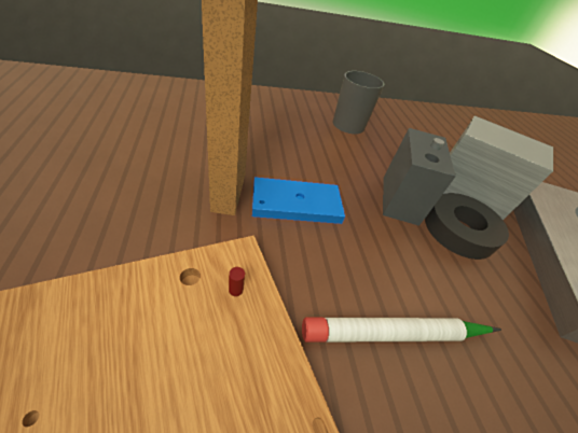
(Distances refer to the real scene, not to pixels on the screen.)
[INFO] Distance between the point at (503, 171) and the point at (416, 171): 100 millimeters
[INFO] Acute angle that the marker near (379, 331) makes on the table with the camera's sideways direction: 4 degrees
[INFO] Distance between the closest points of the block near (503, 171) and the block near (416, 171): 14 millimeters
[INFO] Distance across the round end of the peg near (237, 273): 10 millimeters
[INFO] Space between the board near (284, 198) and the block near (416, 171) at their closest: 45 millimeters
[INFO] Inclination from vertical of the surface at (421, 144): 90 degrees
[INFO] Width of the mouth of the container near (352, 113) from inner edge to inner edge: 47 millimeters
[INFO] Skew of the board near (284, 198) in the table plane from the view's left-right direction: 3 degrees
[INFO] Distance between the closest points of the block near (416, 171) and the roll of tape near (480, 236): 7 millimeters
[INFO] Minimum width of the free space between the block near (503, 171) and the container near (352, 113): 106 millimeters
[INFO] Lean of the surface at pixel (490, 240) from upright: 89 degrees
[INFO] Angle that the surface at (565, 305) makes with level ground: 90 degrees
